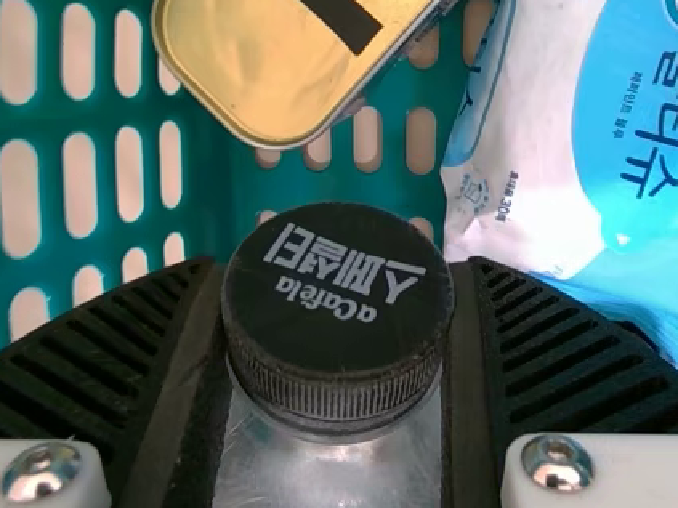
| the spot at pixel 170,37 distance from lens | 6.5 in |
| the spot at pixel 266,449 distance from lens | 4.5 in |
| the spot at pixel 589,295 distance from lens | 6.7 in |
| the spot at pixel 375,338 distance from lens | 4.0 in |
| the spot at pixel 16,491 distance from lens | 2.6 in |
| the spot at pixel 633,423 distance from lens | 3.1 in |
